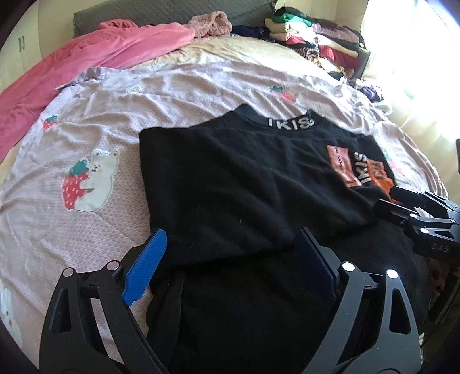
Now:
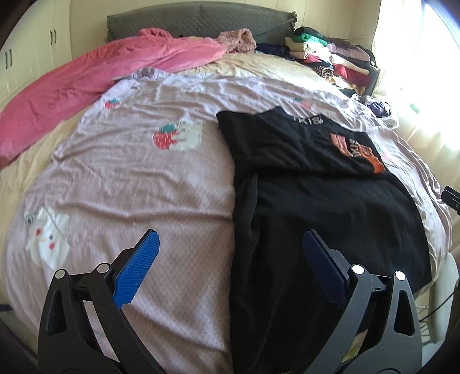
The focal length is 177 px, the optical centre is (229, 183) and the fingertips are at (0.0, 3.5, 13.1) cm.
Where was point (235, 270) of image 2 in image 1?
out of view
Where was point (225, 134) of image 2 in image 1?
[144, 174]
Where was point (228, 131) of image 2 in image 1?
[147, 171]
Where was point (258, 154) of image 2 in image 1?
[187, 235]
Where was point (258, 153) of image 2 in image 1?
[187, 231]
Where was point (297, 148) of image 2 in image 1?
[268, 200]
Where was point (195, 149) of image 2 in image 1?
[101, 208]
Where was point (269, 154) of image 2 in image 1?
[209, 232]
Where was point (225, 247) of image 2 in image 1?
out of view
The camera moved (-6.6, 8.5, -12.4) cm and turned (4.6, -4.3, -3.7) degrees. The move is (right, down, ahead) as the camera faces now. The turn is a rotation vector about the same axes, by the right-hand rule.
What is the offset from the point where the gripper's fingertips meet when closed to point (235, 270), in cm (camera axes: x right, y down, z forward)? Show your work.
In image 1: out of view, so can't triangulate
Estimated depth ≈ 14.7 cm
Right of the camera ≈ 0.5 cm
Down from the camera ≈ 7.9 cm
From the fingertips = (right, down, depth) - fingertips = (0.5, 7.9, 14.7) - (0.0, 3.5, 13.1) = (0.5, 4.4, 1.6) cm
Would closing now pinch that exact spot? no
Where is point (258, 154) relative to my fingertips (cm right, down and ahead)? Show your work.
In image 1: (187, 235)
Lens distortion: small
With the camera's turn undone = (187, 235) rotated by (-4.6, 4.3, 3.7) degrees = (196, 247)
Shift in y = 247 - 154 = 93 px
Pixels from centre = 247 - 183 = 64 px
Depth = (focal length × move down - pixels from centre × move ahead) / shift = (177 × 8.5 - 64 × (-12.4)) / 93 = (1504.5 - (-793.6)) / 93 = 2298.1 / 93 = 24.7 cm
Right of the camera = (x - centre x) × depth / focal length = (258 - 229) × 24.7 / 177 = 4.0 cm
Down from the camera = (y - centre y) × depth / focal length = (154 - 183) × 24.7 / 177 = -4.0 cm
From the fingertips = (right, down, depth) - fingertips = (4.0, -4.0, 24.7) - (0.0, 3.5, 13.1) = (4.0, -7.5, 11.6) cm
Would closing now pinch that exact spot? no
